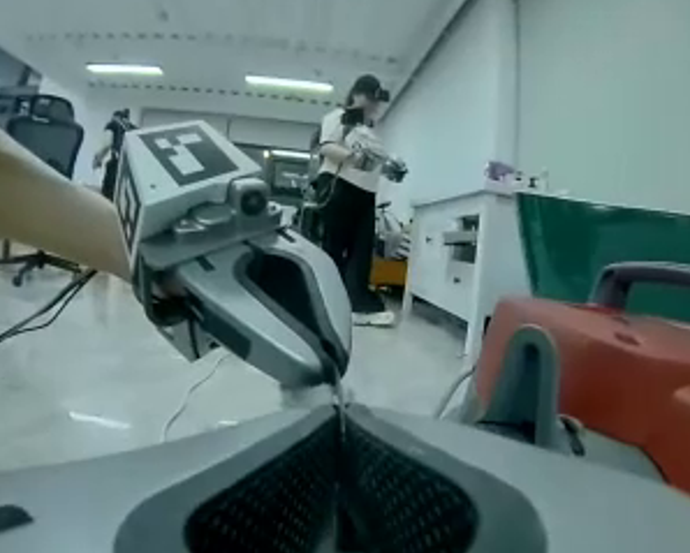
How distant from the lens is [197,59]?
3.925 m

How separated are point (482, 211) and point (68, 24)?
209.50 inches

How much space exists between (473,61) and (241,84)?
10.144 feet

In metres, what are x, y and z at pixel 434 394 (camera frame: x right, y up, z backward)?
(0.286, -0.385, -1.101)

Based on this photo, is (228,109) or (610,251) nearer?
(610,251)

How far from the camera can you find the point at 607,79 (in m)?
1.364

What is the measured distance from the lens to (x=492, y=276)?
4.945 ft

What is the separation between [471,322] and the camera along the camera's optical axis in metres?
1.537

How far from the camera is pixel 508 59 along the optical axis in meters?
2.111

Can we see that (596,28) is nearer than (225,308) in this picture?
No

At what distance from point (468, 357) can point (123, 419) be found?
1.334 meters

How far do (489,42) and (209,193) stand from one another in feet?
9.489

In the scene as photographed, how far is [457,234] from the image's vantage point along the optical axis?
4.995 ft

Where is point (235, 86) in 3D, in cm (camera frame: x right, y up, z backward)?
(-150.4, 254.5, -419.5)

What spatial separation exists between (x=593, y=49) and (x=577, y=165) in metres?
0.659

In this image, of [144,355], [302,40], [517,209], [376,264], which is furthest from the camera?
[302,40]

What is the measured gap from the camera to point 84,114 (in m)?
4.421

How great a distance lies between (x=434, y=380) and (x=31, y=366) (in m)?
1.301

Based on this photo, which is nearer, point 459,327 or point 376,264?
point 459,327

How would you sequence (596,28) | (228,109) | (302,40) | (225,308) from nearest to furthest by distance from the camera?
(225,308) < (596,28) < (302,40) < (228,109)

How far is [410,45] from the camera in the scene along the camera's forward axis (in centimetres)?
361.0

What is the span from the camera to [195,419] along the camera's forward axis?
785 millimetres

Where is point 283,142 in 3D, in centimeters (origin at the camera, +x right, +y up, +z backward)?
(-85.9, 185.4, -458.2)
